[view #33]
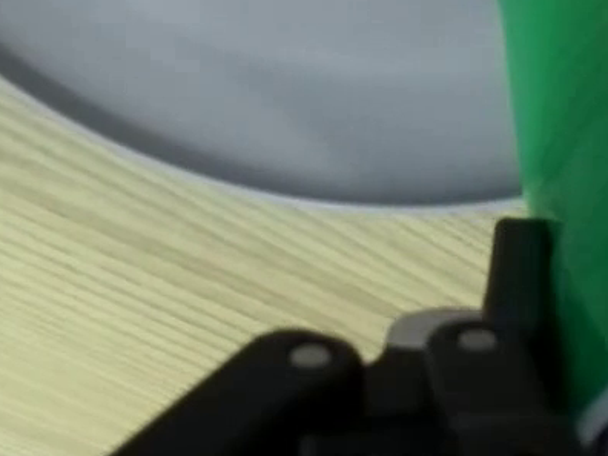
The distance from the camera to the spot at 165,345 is 350 millimeters.
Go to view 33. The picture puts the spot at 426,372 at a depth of 124 millimeters.
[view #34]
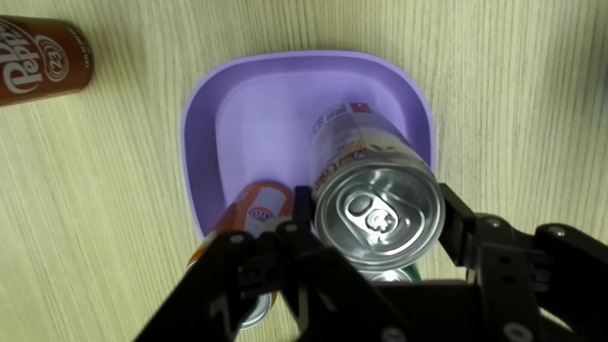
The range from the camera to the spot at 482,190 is 274 millimeters.
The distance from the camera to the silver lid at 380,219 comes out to 148 millimeters.
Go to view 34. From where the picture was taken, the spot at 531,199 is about 272 millimeters away.
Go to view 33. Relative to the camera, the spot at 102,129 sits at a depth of 273 millimeters.
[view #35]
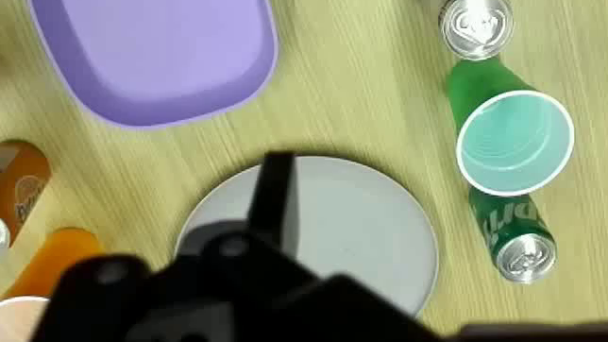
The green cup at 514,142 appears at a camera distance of 584 millimeters.
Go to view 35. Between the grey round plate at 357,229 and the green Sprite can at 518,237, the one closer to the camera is the green Sprite can.
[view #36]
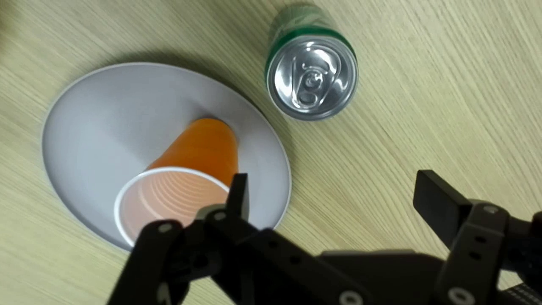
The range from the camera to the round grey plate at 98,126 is 317 millimeters.
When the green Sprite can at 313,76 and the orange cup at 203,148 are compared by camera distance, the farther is the orange cup.
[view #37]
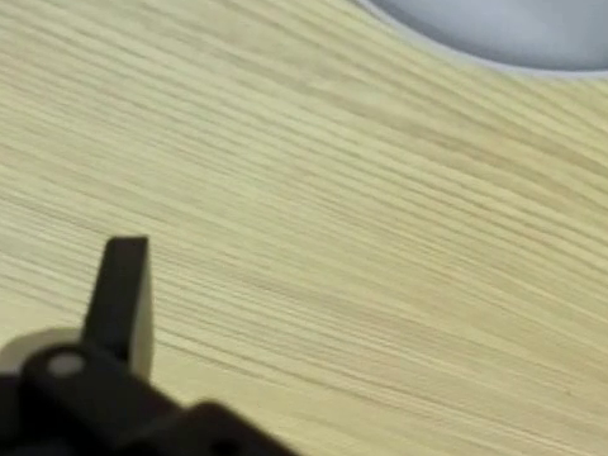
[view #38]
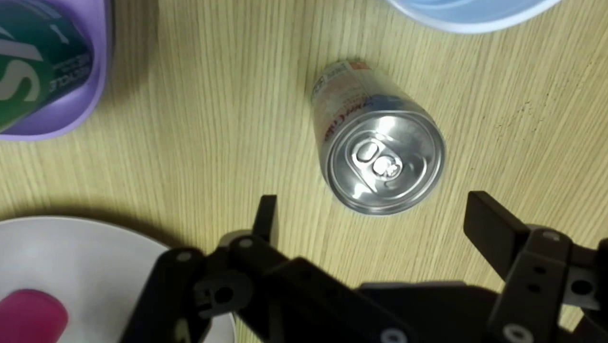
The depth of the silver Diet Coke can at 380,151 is 151 millimeters.
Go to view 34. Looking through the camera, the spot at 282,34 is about 253 millimeters away.
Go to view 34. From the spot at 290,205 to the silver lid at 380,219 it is 129 millimeters.
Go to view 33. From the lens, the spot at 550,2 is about 185 millimeters away.
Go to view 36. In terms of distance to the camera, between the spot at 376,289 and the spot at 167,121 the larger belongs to the spot at 167,121.
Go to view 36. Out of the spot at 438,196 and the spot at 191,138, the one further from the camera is the spot at 191,138.
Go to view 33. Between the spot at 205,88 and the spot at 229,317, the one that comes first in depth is the spot at 205,88.
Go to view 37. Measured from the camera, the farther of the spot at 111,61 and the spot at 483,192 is the spot at 483,192.
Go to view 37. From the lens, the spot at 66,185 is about 373 millimeters away.
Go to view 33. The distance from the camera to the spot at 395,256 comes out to 316 millimeters.
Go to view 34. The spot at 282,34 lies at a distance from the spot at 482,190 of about 196 millimeters.
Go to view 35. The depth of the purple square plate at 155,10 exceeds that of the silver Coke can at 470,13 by 99 millimeters.
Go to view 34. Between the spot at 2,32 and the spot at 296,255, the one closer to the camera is the spot at 296,255.
